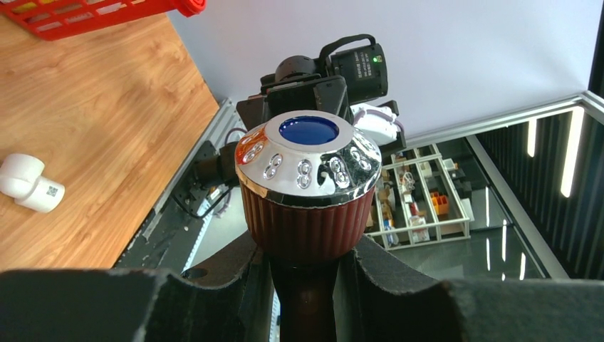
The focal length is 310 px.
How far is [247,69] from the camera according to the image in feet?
2.752

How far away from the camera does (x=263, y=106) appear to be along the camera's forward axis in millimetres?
225

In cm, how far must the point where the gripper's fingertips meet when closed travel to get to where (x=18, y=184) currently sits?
36.0

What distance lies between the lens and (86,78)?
0.470 m

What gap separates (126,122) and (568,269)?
4.849m

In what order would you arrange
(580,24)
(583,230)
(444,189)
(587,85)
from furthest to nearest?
(444,189), (583,230), (587,85), (580,24)

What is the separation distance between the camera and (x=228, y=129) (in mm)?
859

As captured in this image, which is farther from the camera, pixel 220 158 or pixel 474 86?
pixel 474 86

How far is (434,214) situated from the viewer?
4598 millimetres

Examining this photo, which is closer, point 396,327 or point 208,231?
point 396,327

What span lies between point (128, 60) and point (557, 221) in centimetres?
467.7

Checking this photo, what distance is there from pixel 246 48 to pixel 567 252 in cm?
450.6

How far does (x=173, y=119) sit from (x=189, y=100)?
8.8cm

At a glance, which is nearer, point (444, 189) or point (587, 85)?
point (587, 85)

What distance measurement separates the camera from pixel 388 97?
0.858 m

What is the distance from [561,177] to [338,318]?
442.6 cm

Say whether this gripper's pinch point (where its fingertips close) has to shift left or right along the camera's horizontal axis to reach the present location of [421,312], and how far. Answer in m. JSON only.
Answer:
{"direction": "right", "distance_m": 0.017}

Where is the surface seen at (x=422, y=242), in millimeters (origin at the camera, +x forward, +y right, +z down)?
(4712, 1767, 1053)

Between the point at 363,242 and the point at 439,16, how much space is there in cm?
79.3

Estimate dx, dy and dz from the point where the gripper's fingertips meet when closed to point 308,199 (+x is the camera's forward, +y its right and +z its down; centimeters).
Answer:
(-8.4, 0.2, -1.2)

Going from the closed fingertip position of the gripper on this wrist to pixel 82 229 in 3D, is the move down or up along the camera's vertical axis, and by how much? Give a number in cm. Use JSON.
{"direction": "down", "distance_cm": 5.7}

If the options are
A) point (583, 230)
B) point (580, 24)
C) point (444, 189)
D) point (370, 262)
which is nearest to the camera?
point (370, 262)

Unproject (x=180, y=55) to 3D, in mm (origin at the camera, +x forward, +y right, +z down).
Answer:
(718, -298, -277)

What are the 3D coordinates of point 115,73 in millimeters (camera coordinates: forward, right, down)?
(523, -330, -172)

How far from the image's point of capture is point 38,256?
35.8 cm

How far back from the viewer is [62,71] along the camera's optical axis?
0.435 m

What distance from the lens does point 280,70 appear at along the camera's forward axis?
32.7 cm
